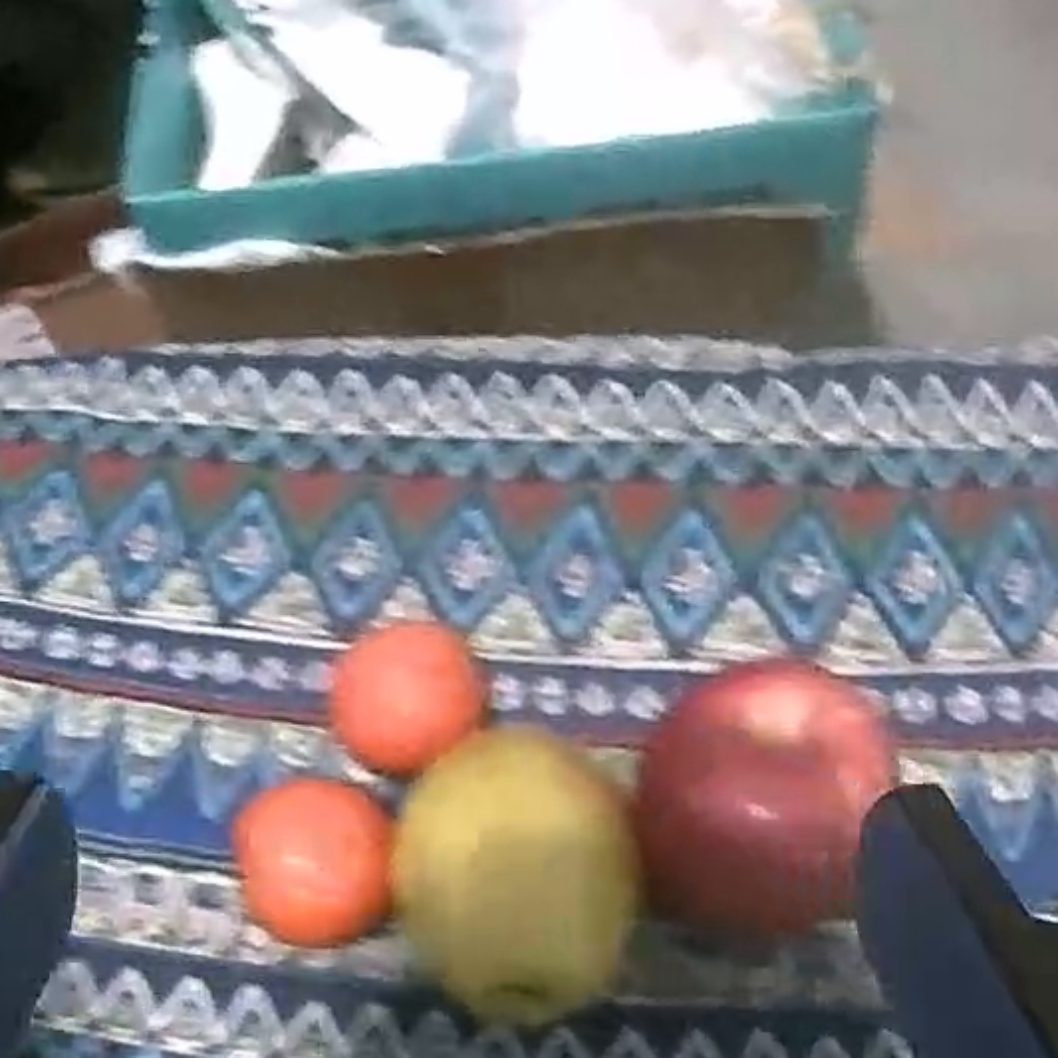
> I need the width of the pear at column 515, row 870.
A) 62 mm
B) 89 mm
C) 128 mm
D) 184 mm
A
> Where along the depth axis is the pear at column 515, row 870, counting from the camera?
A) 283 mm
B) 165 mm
A
